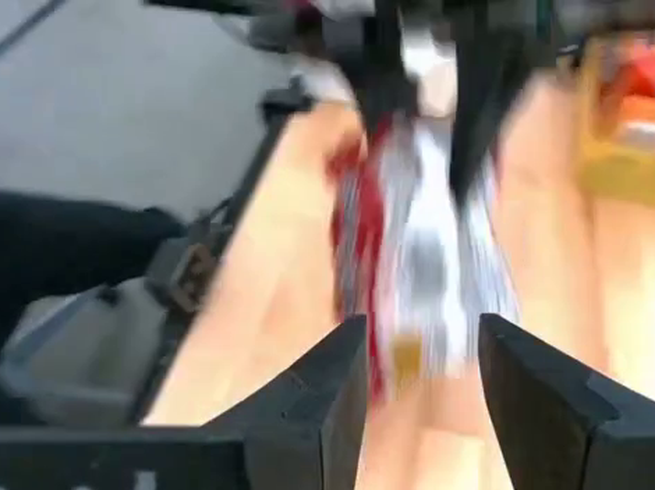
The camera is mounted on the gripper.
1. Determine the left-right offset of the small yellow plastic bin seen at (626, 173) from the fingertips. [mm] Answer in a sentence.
The sideways correction needed to align the end effector with the small yellow plastic bin is 213 mm right.
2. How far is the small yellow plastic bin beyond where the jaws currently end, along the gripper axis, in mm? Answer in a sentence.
The along-axis distance from the fingertips to the small yellow plastic bin works out to 324 mm.
